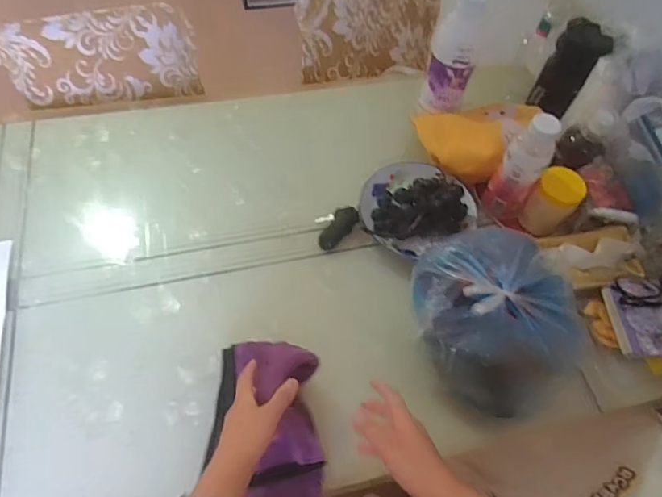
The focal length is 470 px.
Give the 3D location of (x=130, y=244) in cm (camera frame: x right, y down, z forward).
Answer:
(-31.6, -0.6, 75.2)

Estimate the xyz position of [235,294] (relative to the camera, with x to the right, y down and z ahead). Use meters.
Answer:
(-0.143, 0.070, 0.717)

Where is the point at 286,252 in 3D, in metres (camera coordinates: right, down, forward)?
(-0.071, 0.006, 0.759)

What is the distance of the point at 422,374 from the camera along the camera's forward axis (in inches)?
26.41

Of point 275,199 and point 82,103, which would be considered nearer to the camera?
point 275,199

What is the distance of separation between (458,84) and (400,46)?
0.36 meters

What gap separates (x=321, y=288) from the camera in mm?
729

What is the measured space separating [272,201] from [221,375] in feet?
1.03

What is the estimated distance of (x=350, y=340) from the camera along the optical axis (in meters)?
0.69

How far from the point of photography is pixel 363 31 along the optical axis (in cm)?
106.2

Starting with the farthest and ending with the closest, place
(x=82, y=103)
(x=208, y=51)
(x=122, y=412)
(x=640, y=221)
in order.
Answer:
1. (x=208, y=51)
2. (x=82, y=103)
3. (x=640, y=221)
4. (x=122, y=412)

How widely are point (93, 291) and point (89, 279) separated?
0.03 meters

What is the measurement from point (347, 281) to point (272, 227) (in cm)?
15.8

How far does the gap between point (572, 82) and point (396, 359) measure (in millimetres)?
573

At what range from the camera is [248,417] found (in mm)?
490

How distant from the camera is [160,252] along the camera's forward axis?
29.41 inches

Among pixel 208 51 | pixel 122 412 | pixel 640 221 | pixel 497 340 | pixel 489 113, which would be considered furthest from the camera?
pixel 208 51

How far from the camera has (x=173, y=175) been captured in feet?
2.71

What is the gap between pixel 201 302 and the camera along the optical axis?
27.72 inches

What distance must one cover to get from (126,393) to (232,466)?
0.27 meters

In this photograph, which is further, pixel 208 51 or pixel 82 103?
pixel 208 51

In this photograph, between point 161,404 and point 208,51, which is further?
point 208,51

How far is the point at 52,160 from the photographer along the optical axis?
831mm
